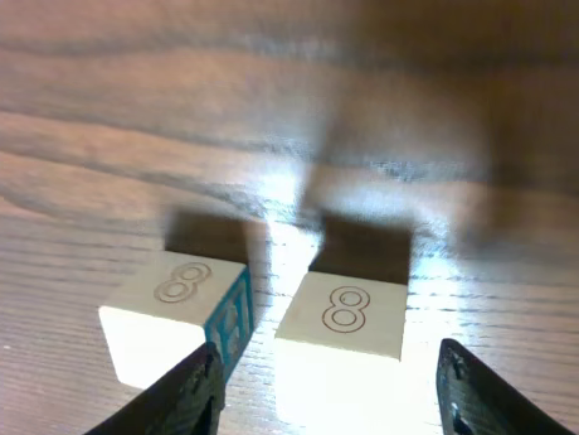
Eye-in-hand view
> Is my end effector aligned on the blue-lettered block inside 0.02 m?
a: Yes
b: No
b
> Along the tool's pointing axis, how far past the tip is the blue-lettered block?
0.017 m
